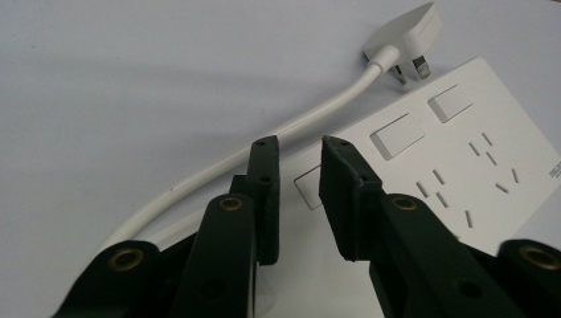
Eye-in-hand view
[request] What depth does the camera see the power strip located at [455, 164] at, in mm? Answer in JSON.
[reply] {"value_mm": 139}
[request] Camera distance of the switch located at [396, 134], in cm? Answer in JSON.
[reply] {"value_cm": 13.4}
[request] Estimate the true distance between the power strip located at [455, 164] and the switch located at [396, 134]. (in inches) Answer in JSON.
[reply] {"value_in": 1.4}
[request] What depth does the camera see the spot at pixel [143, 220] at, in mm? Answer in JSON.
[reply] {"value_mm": 114}
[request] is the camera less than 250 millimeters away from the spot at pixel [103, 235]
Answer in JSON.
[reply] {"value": true}
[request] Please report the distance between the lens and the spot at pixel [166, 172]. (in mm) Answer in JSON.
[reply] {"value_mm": 127}
